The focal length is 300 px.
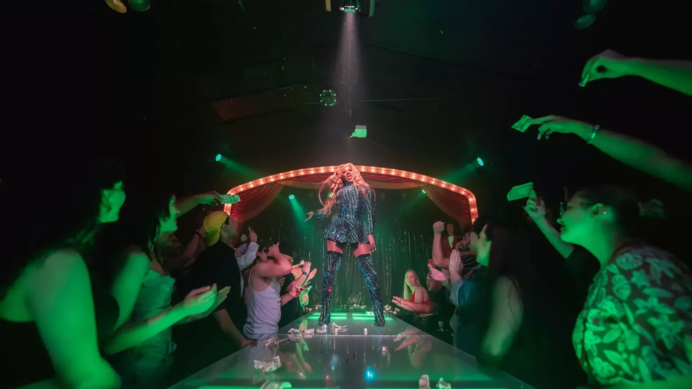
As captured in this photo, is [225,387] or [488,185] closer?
[225,387]

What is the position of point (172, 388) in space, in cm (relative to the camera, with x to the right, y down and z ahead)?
(-84, 93, 146)

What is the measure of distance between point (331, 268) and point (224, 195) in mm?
1431

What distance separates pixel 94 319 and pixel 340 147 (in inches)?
152

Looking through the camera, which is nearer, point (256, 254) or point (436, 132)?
point (256, 254)

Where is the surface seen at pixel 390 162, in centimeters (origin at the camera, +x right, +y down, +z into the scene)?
(72, -51, 489)

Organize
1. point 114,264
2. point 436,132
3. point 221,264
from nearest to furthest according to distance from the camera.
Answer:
point 114,264 → point 221,264 → point 436,132

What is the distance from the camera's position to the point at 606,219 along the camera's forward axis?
122 cm

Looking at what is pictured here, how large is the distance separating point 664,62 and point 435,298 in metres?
3.16

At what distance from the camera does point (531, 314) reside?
1604 millimetres

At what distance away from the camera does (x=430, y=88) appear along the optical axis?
11.3 feet

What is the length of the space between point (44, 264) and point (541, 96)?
2.49 meters

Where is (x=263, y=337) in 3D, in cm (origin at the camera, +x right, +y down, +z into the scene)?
(-73, 127, 269)

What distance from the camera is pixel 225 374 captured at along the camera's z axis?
1639 mm

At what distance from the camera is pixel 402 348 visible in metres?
2.26

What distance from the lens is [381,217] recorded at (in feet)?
20.4

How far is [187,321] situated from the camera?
1.75 meters

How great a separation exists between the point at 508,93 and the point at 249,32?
7.74ft

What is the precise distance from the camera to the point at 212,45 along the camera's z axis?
9.00ft

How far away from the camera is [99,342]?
1137mm

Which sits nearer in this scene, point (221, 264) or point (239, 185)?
point (221, 264)

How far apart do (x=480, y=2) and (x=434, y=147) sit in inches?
82.4

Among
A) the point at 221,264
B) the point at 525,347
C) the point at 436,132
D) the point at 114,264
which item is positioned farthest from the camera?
the point at 436,132
